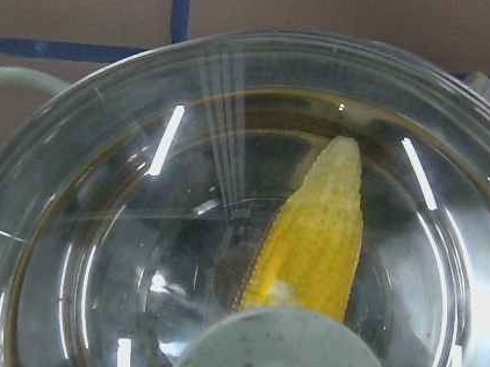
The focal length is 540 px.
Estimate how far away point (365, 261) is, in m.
0.275
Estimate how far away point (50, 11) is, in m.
0.304
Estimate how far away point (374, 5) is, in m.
0.302
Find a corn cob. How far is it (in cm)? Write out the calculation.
Position in the image: (308, 259)
Endpoints: (276, 218), (360, 239)
Size in the image = sqrt((360 - 276)**2 + (239 - 218)**2) = 87 px
Actual size ~ 3.9 cm
Distance = focal length * actual size / size in the image = 540 * 3.9 / 87 = 24.2 cm
